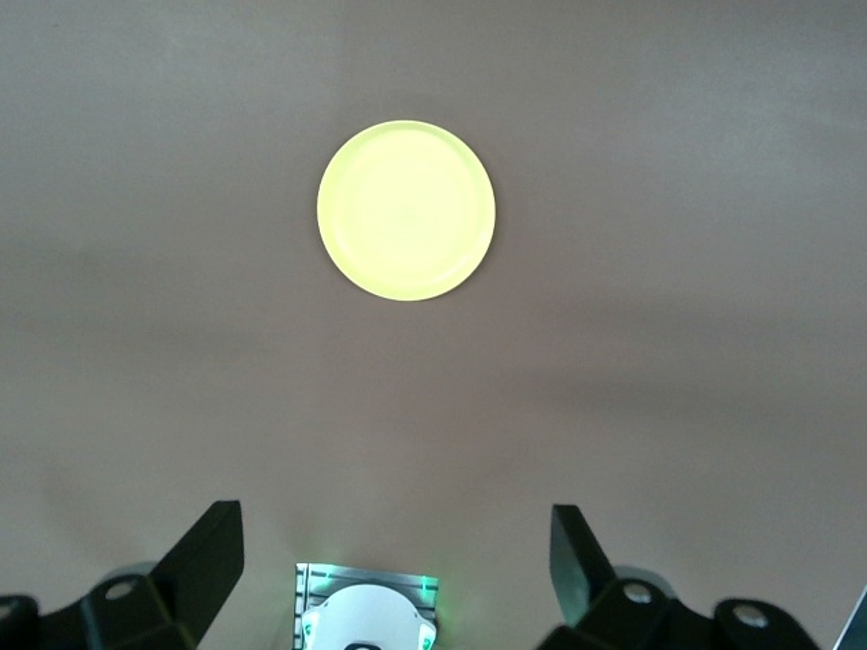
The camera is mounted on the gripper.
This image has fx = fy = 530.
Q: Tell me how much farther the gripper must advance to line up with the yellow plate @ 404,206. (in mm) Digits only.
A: 416
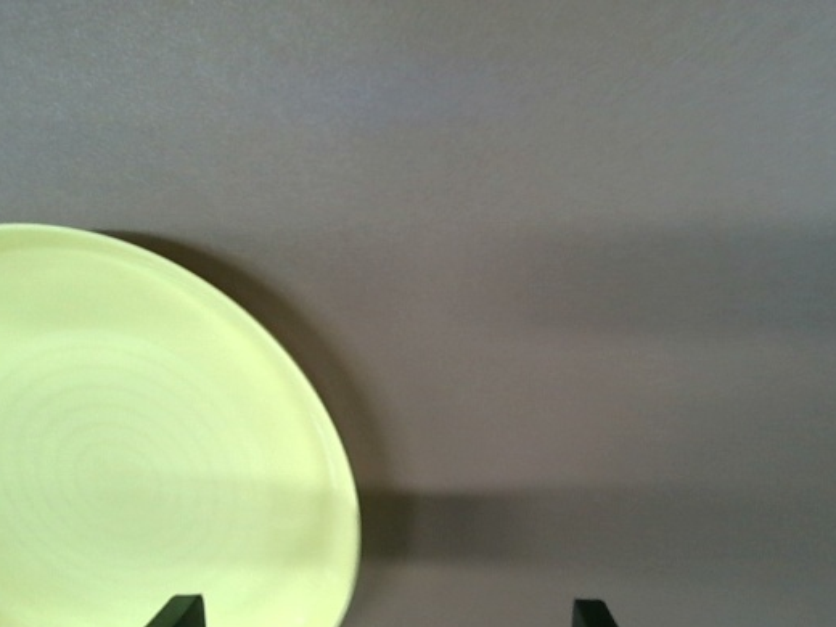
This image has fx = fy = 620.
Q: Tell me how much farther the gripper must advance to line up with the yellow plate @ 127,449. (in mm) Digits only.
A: 55
